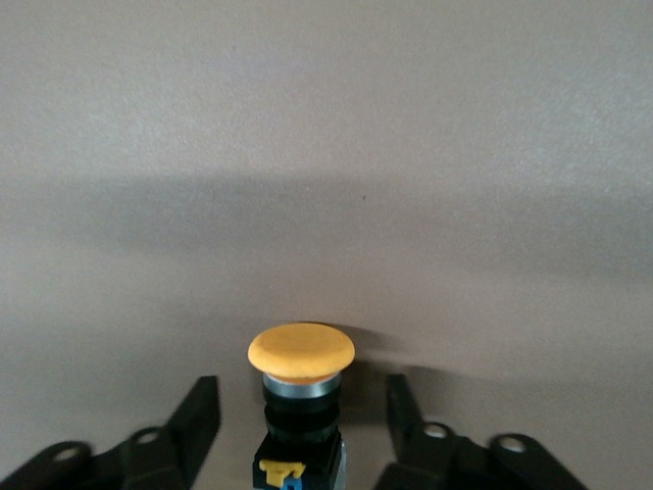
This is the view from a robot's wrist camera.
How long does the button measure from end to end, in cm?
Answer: It comes to about 3.8 centimetres.
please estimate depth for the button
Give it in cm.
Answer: Somewhere near 14.0 centimetres.
